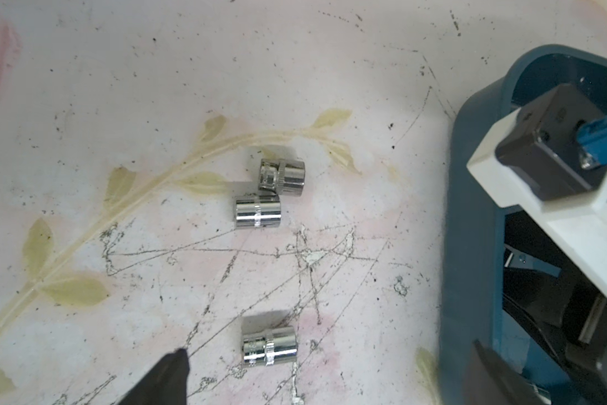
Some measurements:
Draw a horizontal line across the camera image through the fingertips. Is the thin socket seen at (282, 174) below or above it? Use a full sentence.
The thin socket seen at (282, 174) appears above the fingertips in the camera image.
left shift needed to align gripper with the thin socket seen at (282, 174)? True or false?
True.
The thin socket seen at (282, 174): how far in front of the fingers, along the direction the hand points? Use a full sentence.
The approach-axis offset between the TCP and the thin socket seen at (282, 174) is 125 mm.
